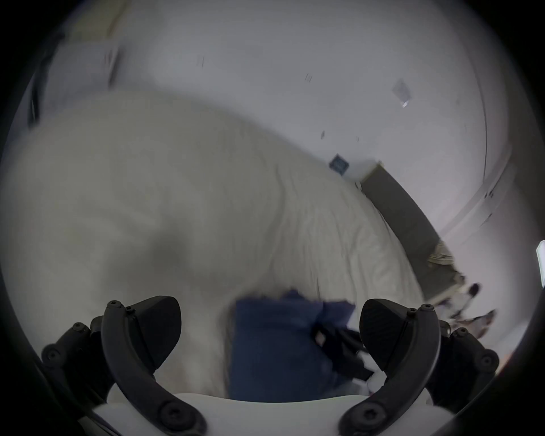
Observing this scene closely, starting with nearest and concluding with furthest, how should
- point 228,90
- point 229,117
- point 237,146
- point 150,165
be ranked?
1. point 150,165
2. point 237,146
3. point 229,117
4. point 228,90

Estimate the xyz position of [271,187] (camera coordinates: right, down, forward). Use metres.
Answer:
(-0.004, -0.085, 0.433)

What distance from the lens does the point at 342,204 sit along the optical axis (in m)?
0.704

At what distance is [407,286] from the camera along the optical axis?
0.611 metres

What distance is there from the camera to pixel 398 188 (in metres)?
0.961

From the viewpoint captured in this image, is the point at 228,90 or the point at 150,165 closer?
the point at 150,165

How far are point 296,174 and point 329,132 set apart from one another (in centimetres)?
70.4

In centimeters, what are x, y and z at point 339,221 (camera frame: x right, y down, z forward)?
(24.1, 0.8, 55.8)

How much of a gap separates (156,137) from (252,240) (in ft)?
1.133

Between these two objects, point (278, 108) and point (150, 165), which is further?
point (278, 108)

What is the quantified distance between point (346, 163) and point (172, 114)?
1287mm

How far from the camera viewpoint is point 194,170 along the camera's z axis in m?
0.304

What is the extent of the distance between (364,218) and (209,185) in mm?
782

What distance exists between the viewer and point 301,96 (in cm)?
82.8

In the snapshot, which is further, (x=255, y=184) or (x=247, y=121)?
(x=247, y=121)

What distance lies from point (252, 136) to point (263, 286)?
0.607 metres

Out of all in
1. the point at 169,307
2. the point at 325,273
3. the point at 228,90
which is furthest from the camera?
the point at 228,90

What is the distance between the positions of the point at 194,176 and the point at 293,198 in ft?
0.905

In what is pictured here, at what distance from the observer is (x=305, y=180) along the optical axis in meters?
0.609

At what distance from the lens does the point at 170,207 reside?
22.4 centimetres

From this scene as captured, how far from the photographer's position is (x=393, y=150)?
3.792ft

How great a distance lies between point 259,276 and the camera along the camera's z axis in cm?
24.5

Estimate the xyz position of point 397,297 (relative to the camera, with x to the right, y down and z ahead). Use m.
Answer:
(0.534, 0.336, 0.501)
